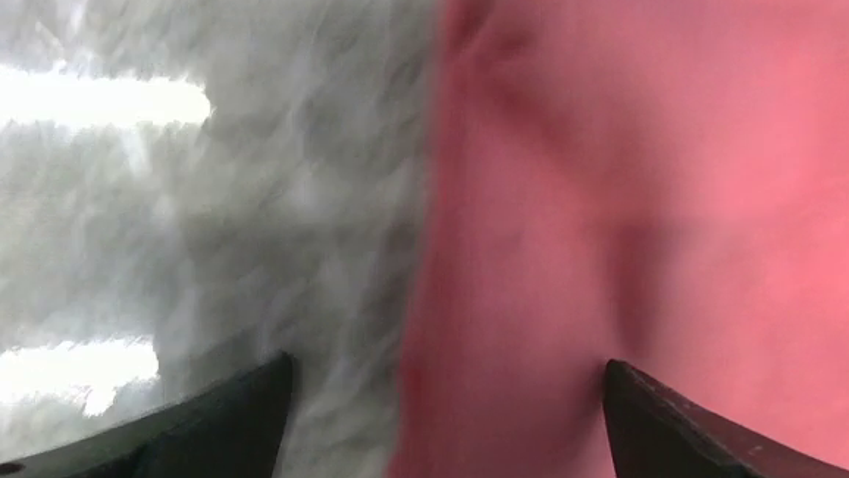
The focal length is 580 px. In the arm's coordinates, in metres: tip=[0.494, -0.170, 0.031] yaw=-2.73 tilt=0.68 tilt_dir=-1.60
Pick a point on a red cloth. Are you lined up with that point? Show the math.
Red cloth: at (686, 136)
Where the gripper would land if it went straight down: (440, 364)
Error right in the picture ≈ 0.062 m
Error up in the picture ≈ 0.059 m
Picture right, in the arm's axes = (cos(yaw), sin(yaw)) = (cos(-2.73), sin(-2.73)) = (-0.916, -0.400)
Picture up, in the arm's axes = (-sin(yaw), cos(yaw)) = (0.400, -0.916)
Move = error right × picture right + error up × picture up = 0.062 × (-0.916, -0.400) + 0.059 × (0.400, -0.916) = (-0.033, -0.079) m
Target = tip + move = (0.494, -0.170) + (-0.033, -0.079) = (0.461, -0.249) m
Distance to move = √((-0.033)² + (-0.079)²) = 0.086 m
Lined up (within 0.02 m)? 0.086 ≥ 0.02, so no
